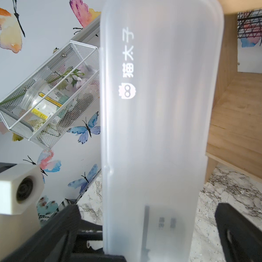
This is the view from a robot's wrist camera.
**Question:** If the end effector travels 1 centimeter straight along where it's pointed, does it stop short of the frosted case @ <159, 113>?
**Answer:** yes

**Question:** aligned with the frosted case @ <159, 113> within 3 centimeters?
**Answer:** no

